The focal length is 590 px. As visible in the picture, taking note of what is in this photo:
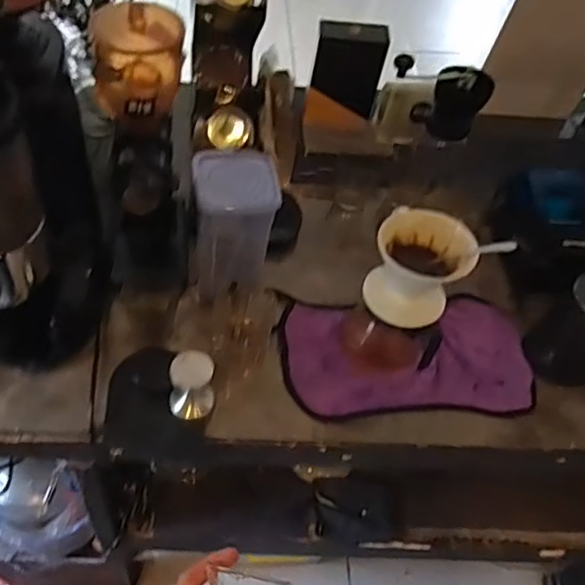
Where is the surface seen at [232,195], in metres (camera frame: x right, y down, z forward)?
(-0.081, -0.113, 0.745)

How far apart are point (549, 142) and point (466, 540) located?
80.1 centimetres

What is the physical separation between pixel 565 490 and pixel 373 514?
0.36 m

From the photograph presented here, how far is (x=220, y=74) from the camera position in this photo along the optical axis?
1007 mm

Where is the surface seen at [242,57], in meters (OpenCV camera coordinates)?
(-0.092, -0.363, 1.001)

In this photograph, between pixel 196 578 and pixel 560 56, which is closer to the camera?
pixel 196 578

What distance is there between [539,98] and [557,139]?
0.371 feet

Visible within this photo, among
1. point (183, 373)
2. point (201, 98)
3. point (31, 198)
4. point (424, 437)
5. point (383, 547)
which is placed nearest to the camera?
point (31, 198)

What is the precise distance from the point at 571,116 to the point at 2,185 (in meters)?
1.11

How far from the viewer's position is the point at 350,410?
0.78 meters

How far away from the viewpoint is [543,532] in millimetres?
1182

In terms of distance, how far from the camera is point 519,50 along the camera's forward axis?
3.873ft

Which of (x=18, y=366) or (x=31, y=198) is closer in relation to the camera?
(x=31, y=198)

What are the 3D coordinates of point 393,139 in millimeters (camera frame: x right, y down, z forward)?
(167, -263, 1162)

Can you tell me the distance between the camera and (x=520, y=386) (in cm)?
86.4

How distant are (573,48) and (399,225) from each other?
0.63 meters

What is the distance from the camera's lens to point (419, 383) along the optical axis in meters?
0.82

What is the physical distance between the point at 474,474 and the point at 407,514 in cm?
15.0

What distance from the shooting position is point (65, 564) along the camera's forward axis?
1.37 metres

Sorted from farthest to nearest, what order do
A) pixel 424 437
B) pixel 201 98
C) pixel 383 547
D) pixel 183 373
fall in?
1. pixel 383 547
2. pixel 201 98
3. pixel 424 437
4. pixel 183 373

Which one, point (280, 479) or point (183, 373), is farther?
point (280, 479)

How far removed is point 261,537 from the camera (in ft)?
3.55

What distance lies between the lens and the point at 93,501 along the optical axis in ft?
2.81
